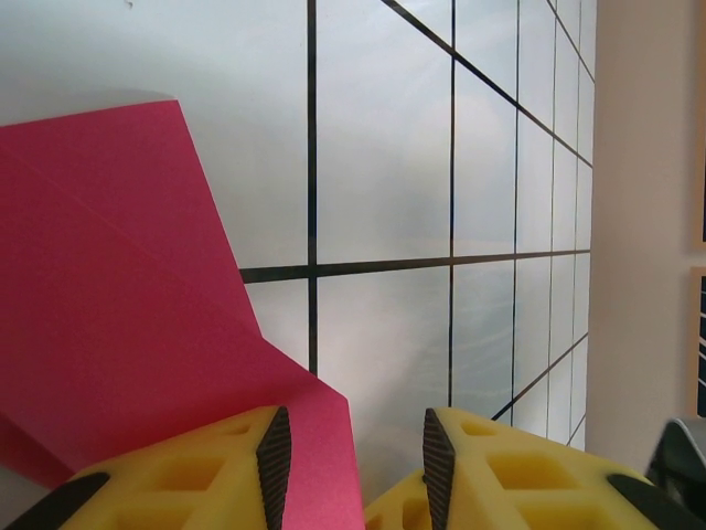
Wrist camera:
Input: Estimate depth: the paper at column 121, row 298. Round it.
Output: Estimated at 9 cm.
Input: Estimate depth: the point at column 104, row 163. Round it.
Output: Estimated at 9 cm.
Input: Estimate depth: the point at column 310, row 491. Round it.
Output: Estimated at 12 cm.
Input: Estimate depth: the point at column 526, row 275. Round it.
Output: Estimated at 32 cm.
Input: Estimate depth: the point at column 524, row 373. Round it.
Output: Estimated at 32 cm.
Input: Estimate depth: the point at column 361, row 124. Round it.
Output: Estimated at 15 cm.
Input: Quick one: depth of the point at column 276, row 474? Round it.
Output: Maybe 8 cm.
